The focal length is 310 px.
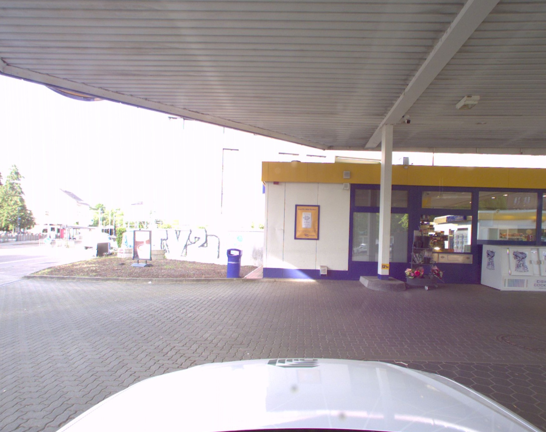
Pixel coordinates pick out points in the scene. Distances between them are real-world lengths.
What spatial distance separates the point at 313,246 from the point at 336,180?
2078 mm

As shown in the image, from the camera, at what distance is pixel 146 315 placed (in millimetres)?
5885

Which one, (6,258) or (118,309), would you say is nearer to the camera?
(118,309)

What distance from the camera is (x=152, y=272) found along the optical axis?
36.1 feet

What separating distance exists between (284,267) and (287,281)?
0.47m

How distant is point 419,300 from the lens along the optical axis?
21.8 feet

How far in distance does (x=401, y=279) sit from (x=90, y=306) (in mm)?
8210

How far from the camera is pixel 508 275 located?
7809mm

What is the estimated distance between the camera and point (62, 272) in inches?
459

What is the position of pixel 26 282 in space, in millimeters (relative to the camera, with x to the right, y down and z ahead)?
(-8380, 2265, 10763)

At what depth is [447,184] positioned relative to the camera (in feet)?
29.4

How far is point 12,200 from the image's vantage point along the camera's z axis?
219ft

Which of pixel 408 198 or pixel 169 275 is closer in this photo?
pixel 408 198

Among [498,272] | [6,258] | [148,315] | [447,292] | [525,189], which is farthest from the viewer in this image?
[6,258]

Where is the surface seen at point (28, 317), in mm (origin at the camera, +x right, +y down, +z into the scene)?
(-4740, 1962, 6076)

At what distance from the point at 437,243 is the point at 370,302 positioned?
21.5 ft

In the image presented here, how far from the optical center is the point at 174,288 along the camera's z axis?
8.60m

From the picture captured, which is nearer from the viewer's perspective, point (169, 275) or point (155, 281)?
point (155, 281)

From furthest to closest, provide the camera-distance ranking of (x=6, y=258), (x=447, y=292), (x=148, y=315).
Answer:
(x=6, y=258), (x=447, y=292), (x=148, y=315)

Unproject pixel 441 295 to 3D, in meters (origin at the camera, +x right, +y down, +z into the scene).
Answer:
(4.10, 1.91, 7.08)

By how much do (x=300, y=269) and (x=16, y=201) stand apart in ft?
257

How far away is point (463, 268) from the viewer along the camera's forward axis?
29.0 ft

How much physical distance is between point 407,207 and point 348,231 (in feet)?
6.20
